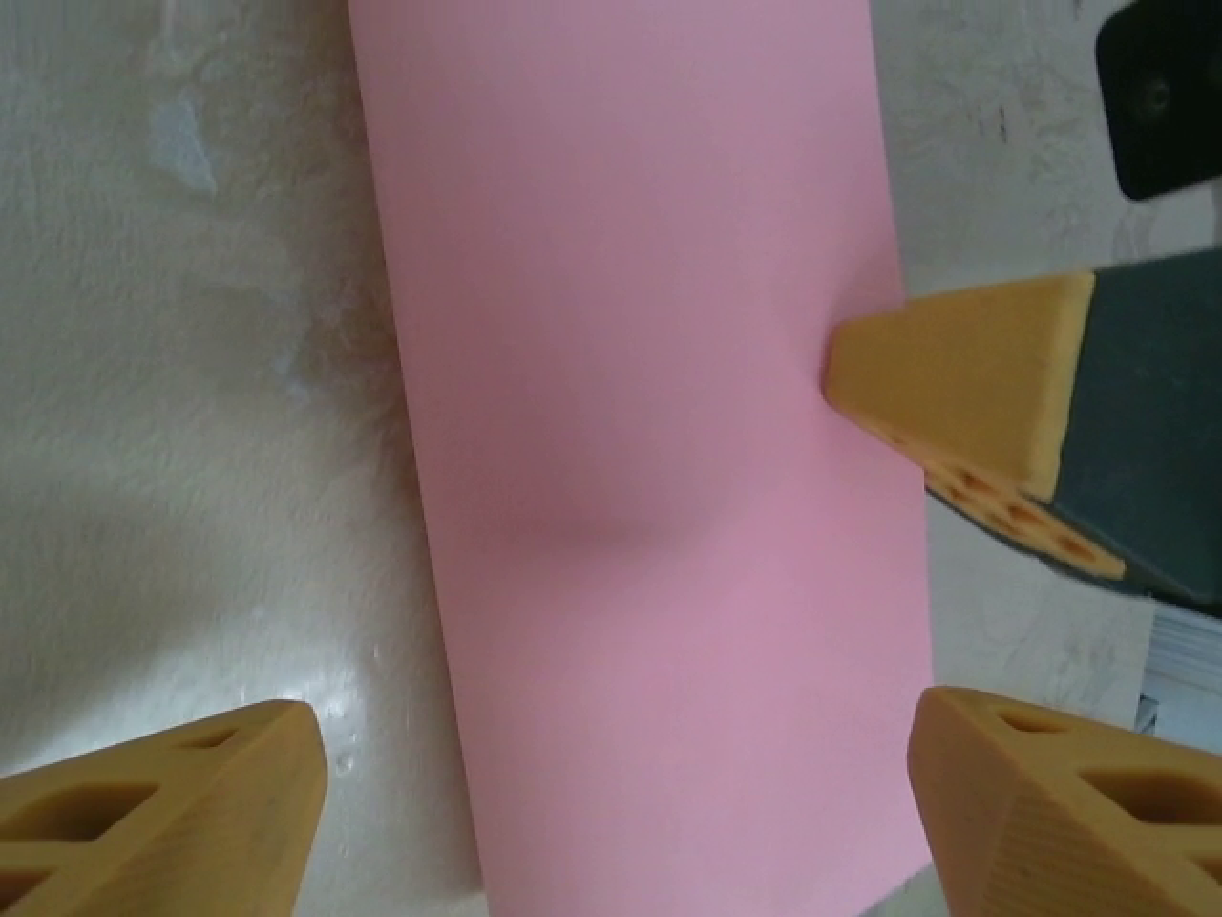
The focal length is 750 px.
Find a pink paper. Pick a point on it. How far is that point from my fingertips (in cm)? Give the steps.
Where the fingertips would meet: pixel (609, 725), depth ≈ 9.4 cm
Pink paper: pixel (634, 201), depth ≈ 11.1 cm
Forward = object depth - fingertip depth = 11.1 - 9.4 = 1.7 cm
Right of the fingertips ≈ 0.4 cm
Down from the fingertips ≈ -7.2 cm
Total distance = √(forward² + right² + down²) = √(1.7² + 0.4² + (-7.2)²) = 7.4 cm
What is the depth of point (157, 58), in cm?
9.3
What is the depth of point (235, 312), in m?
0.104
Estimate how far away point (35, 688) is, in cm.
9.6
